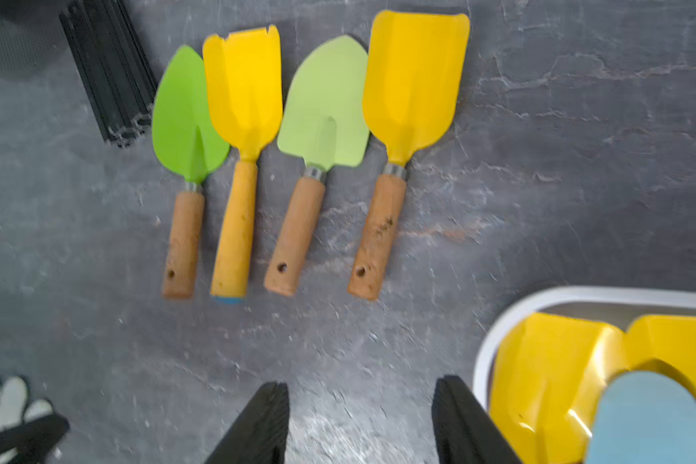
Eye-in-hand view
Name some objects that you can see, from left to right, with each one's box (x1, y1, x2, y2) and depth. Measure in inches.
1. green trowel: [152, 46, 230, 298]; 11.8 in
2. yellow shovel: [202, 25, 282, 301]; 11.1 in
3. green trowel: [264, 36, 369, 296]; 10.5 in
4. yellow shovel: [348, 10, 470, 300]; 9.3 in

